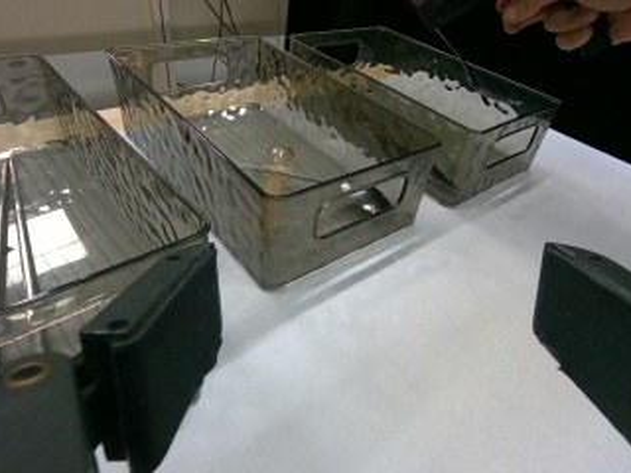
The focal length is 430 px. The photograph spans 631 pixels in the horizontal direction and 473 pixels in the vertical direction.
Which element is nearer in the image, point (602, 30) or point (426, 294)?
point (426, 294)

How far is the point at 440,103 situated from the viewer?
521mm

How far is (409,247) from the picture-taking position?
0.334 metres

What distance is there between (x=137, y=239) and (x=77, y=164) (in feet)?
0.376

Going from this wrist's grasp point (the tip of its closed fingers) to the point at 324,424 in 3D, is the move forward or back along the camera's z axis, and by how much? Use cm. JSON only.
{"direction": "forward", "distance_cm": 10.7}

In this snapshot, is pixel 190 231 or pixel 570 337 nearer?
pixel 570 337

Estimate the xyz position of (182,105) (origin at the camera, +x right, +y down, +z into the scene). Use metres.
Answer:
(-0.137, -0.136, 0.452)

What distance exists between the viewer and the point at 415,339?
0.871 feet

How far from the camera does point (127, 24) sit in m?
0.966

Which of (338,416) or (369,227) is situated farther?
(369,227)

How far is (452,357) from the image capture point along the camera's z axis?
0.258 meters

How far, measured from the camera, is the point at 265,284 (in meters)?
0.283

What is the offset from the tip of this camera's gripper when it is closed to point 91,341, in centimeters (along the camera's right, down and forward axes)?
(-5.0, 0.8, -4.9)

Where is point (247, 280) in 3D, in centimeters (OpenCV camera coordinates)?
(-4.5, 3.0, 29.1)

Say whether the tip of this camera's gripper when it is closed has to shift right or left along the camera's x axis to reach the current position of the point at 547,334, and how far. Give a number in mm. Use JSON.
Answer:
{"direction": "right", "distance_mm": 34}

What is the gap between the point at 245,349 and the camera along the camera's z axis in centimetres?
24.9

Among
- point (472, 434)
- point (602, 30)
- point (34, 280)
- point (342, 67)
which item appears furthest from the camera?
point (342, 67)

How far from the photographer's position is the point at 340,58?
0.540 metres

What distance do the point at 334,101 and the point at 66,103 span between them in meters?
0.216

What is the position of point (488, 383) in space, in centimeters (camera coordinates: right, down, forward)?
(10.2, 8.7, 24.5)

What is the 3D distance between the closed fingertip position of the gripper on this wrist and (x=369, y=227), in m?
0.202

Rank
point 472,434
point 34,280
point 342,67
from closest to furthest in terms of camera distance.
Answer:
point 472,434, point 34,280, point 342,67

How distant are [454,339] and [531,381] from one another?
0.165 ft

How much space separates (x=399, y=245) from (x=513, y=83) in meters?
0.251

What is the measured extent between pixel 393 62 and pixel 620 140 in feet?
1.491

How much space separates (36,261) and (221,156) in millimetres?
139

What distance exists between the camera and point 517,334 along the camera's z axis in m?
0.275
